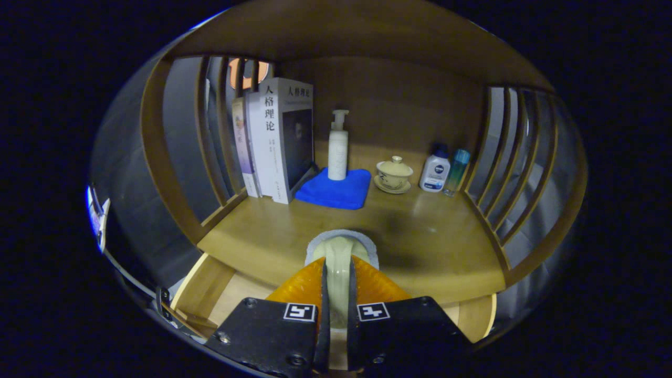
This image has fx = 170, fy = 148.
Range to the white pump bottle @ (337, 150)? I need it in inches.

14.8 inches

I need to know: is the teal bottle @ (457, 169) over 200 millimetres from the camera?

yes

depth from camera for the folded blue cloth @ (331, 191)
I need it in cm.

34.2 centimetres

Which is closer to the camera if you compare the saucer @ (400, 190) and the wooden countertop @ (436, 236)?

the wooden countertop

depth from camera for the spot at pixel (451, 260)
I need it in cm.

21.1 centimetres

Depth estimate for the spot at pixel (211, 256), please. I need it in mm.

204 millimetres

